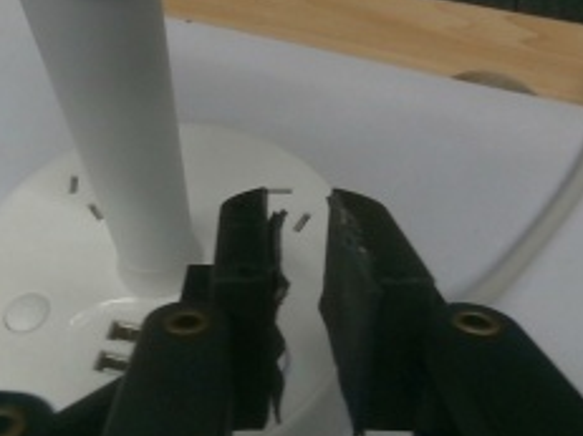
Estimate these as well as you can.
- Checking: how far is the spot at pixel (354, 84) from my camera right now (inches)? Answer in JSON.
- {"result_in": 9.9}
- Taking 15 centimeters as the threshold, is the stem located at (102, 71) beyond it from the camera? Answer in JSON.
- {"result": false}
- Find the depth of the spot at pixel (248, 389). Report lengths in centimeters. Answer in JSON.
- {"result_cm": 7.9}
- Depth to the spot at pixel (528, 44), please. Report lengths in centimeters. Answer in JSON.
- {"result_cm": 31.3}
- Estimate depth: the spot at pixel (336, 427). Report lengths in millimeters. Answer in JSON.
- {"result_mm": 158}
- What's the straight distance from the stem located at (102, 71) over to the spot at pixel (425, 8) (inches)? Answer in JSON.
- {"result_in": 11.0}
